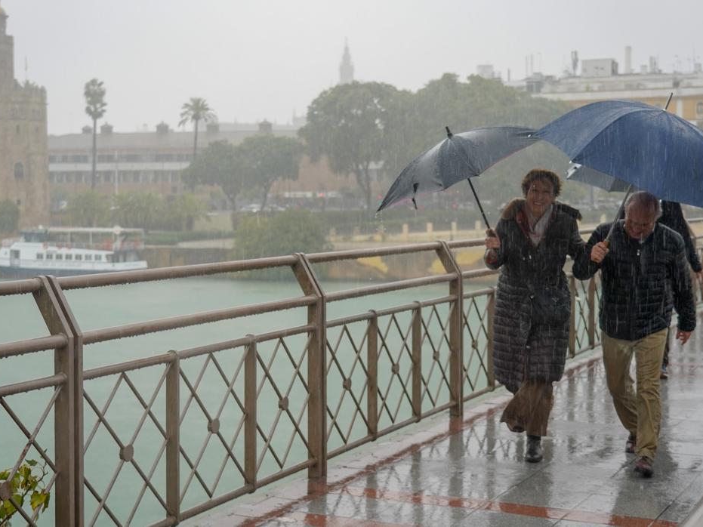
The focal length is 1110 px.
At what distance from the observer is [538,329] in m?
5.59

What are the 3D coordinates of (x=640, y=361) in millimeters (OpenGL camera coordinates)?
(1416, -479, -5392)

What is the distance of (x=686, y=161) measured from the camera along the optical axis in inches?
190

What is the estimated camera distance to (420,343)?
21.4 ft

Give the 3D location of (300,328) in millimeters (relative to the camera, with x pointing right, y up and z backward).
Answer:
(-238, -304, -5225)

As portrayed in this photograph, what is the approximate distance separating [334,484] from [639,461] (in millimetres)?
1519

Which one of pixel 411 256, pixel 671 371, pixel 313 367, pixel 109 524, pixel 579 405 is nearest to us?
pixel 313 367

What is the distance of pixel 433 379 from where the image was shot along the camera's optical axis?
3667cm

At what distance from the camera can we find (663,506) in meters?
4.96

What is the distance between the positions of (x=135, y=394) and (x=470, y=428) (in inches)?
112

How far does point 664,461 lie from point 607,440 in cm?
52

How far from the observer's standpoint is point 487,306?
7.62 metres

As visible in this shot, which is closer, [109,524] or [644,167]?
[644,167]

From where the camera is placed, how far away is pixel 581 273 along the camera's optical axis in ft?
18.0

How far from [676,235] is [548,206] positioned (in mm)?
628

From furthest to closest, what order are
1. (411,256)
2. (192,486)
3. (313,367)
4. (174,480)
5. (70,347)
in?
(411,256), (192,486), (313,367), (174,480), (70,347)

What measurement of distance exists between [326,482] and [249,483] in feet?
1.68

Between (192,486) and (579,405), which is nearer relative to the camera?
(579,405)

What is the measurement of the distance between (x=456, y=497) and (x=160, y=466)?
44.3 metres

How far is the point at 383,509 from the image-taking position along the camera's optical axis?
490cm

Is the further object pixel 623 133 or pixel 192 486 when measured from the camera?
pixel 192 486

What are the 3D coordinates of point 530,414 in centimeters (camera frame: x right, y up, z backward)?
(93, -79, -572)

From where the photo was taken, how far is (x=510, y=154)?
5.65m
